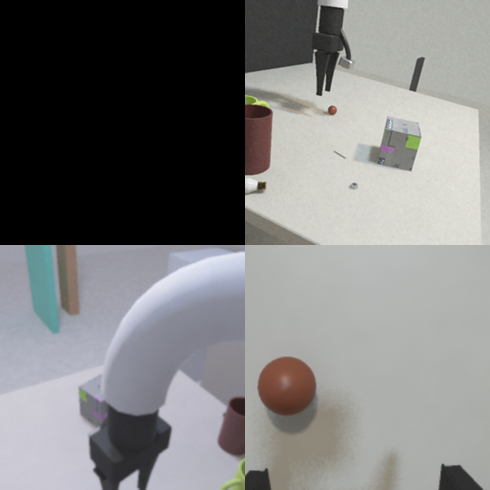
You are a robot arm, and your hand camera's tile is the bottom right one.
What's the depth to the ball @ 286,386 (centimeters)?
The camera is 12.9 cm from the ball @ 286,386.
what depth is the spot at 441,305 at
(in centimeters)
It's roughly 15.9 cm from the lens.
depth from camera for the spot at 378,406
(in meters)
It's roughly 0.163 m from the lens.
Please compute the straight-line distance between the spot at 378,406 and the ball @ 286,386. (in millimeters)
I get 56 mm.
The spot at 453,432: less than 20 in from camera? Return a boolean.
true
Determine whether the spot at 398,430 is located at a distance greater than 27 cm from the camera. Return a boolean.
false
